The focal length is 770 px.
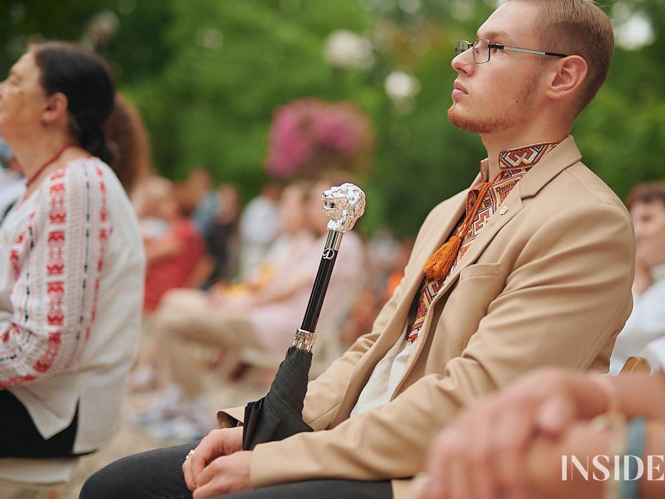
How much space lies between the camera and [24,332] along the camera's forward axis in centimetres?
266

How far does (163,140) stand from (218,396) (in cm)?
1746

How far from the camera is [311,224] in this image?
6448 mm

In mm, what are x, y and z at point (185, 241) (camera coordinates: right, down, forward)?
(-1515, -87, 8038)

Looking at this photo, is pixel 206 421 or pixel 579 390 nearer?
pixel 579 390

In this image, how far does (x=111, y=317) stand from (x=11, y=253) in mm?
434

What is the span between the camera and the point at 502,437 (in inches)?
47.9

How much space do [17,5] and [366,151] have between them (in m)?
5.26

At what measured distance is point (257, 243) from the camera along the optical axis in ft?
39.6

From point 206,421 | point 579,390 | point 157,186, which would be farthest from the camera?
point 157,186

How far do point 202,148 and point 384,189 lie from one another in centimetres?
723

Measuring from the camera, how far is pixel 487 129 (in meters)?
2.13

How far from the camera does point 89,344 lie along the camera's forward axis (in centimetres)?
289

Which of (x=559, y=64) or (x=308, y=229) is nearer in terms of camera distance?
(x=559, y=64)

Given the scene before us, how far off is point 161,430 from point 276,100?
1654 cm

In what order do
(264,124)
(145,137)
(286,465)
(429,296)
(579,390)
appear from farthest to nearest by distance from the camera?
1. (264,124)
2. (145,137)
3. (429,296)
4. (286,465)
5. (579,390)

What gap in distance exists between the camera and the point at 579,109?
85.7 inches

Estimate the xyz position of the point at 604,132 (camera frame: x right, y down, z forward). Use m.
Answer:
(2.54, -1.09, 7.14)

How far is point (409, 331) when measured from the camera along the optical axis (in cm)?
219

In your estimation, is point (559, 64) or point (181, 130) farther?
point (181, 130)

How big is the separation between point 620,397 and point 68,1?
11.3m

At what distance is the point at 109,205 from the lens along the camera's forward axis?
2.89 m

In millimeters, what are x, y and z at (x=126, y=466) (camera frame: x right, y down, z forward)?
(-579, 609, 2190)
